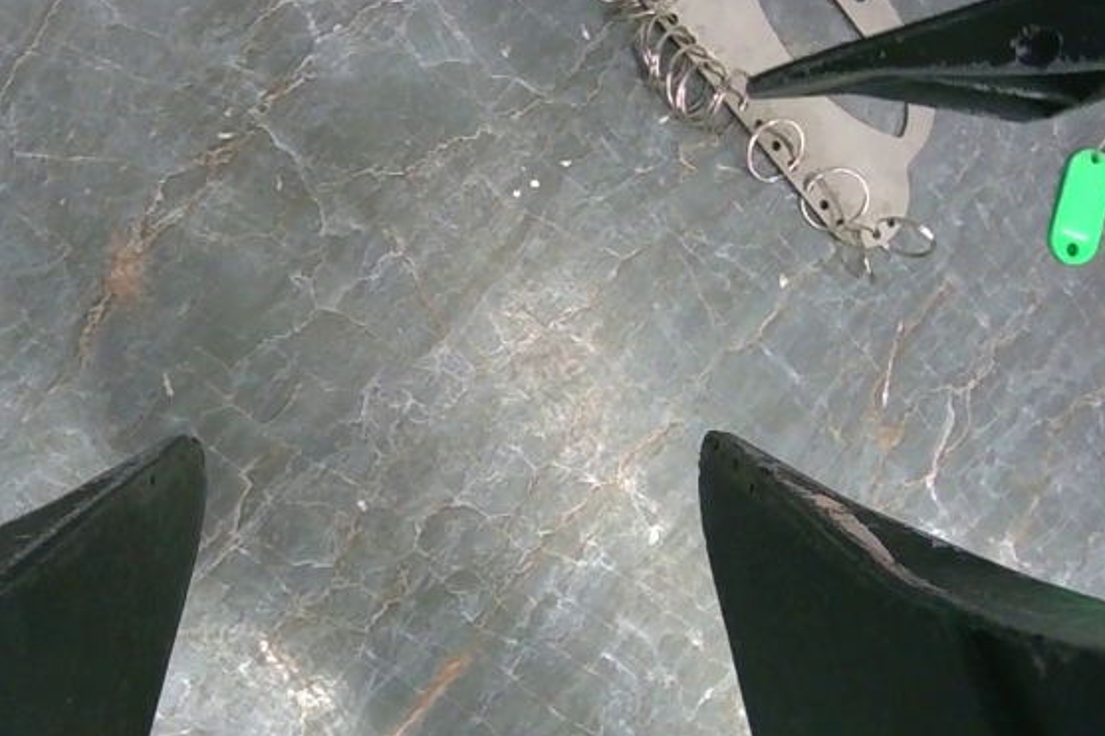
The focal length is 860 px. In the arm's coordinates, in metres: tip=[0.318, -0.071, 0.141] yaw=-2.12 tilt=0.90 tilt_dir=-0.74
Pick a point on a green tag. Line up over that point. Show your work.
Green tag: at (1090, 177)
Going straight down, the gripper lands at: (356, 401)
Error right in the image ≈ 0.306 m
Error up in the image ≈ 0.085 m
Image right, in the arm's axes = (cos(yaw), sin(yaw)) = (cos(-2.12), sin(-2.12)) = (-0.522, -0.853)
Image up, in the arm's axes = (-sin(yaw), cos(yaw)) = (0.853, -0.522)
Move = error right * image right + error up * image up = 0.306 * (-0.522, -0.853) + 0.085 * (0.853, -0.522) = (-0.087, -0.305) m
New position = tip + move = (0.318, -0.071) + (-0.087, -0.305) = (0.231, -0.376) m
Length of the move = sqrt((-0.087)^2 + (-0.305)^2) = 0.317 m
Lined up already (within 0.02 m)? 0.317 >= 0.02, so no
